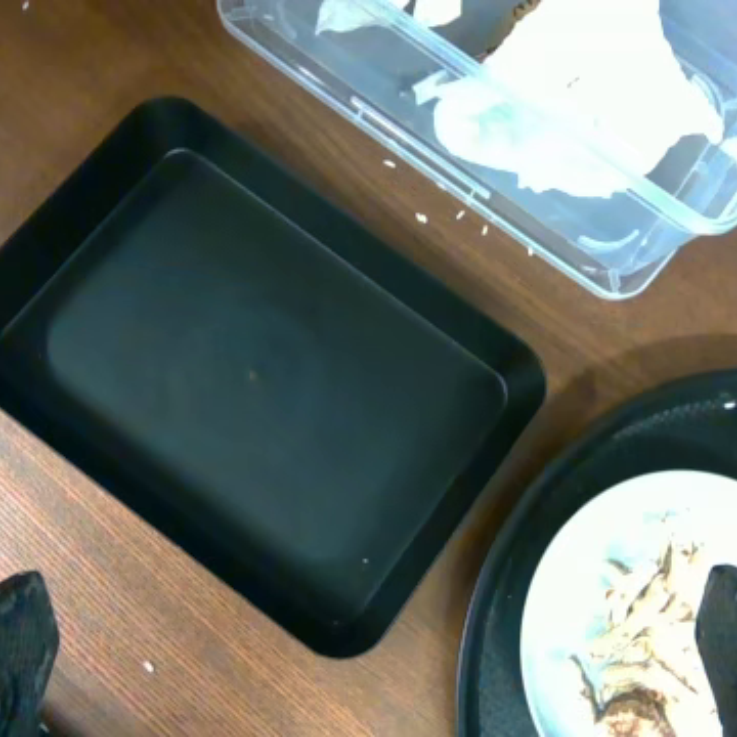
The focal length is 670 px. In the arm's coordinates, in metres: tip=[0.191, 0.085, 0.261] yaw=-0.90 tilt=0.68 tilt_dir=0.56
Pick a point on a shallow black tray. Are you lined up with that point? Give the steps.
Shallow black tray: pixel (287, 398)
Spot straight below the gripper: (333, 542)
Gap right in the picture ≈ -0.027 m
Gap up in the picture ≈ 0.078 m
Picture right, in the arm's axes = (cos(yaw), sin(yaw)) = (cos(-0.90), sin(-0.90)) = (0.622, -0.783)
Picture up, in the arm's axes = (-sin(yaw), cos(yaw)) = (0.783, 0.622)
Move = gap right * picture right + gap up * picture up = -0.027 * (0.622, -0.783) + 0.078 * (0.783, 0.622) = (0.044, 0.070) m
Target = tip + move = (0.191, 0.085) + (0.044, 0.070) = (0.235, 0.155) m
Length of the move = sqrt(0.044^2 + 0.070^2) = 0.083 m
Lined up (within 0.02 m)? 0.083 >= 0.02, so no
